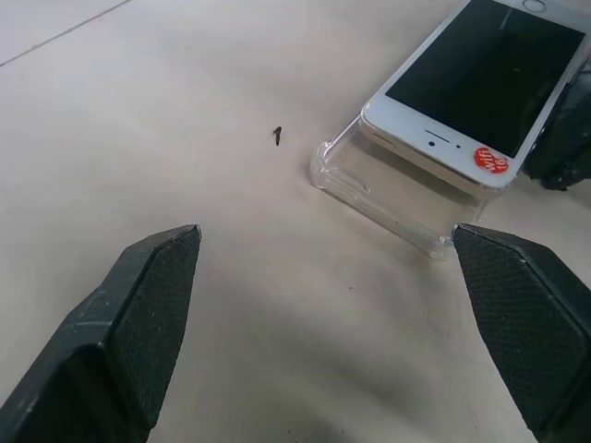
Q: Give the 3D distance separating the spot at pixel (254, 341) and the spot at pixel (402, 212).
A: It's about 6.7 cm.
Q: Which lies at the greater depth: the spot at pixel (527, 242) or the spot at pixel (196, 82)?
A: The spot at pixel (196, 82), I'd say.
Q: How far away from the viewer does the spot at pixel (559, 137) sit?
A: 13.3 cm, roughly.
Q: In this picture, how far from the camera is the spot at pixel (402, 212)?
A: Roughly 12.9 cm from the viewpoint.
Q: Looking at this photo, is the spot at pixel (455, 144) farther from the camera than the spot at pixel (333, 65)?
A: no
